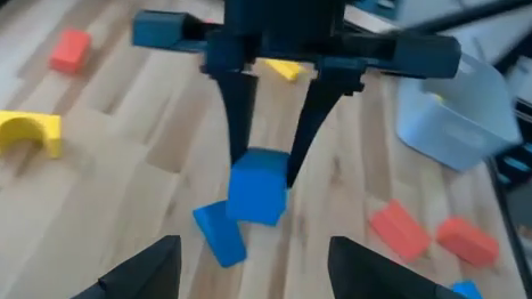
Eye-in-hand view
Input: Which horizontal direction does the yellow arch at (11, 126) take toward the blue bar-shaped block at (467, 284) in this image, right or left?
Output: Right.
Input: In the camera image, which side of the gripper is the red-orange cube at (67, 61) on: left or right?
Output: Left.
Input: Which way in the image, up or down, should the robot move the red-orange cube at (67, 61) to put it at the blue bar-shaped block at (467, 284)?
Output: Down.
Input: To land on the yellow arch at (11, 126), should the red-orange cube at (67, 61) move up or down on screen?
Output: Down.
